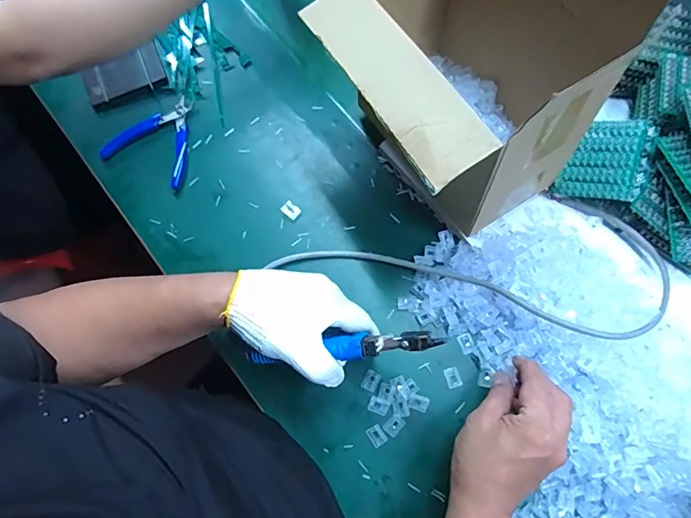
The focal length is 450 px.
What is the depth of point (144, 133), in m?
0.542
